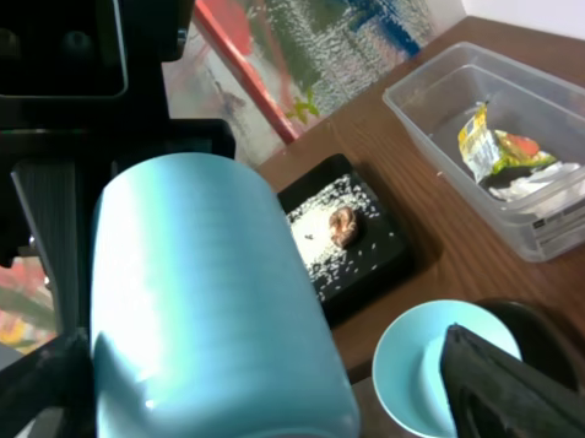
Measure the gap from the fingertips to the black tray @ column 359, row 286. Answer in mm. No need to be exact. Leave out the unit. 374
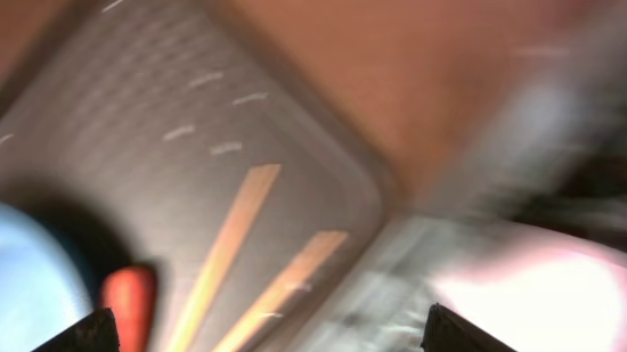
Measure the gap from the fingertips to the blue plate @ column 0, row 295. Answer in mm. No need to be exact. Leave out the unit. 319
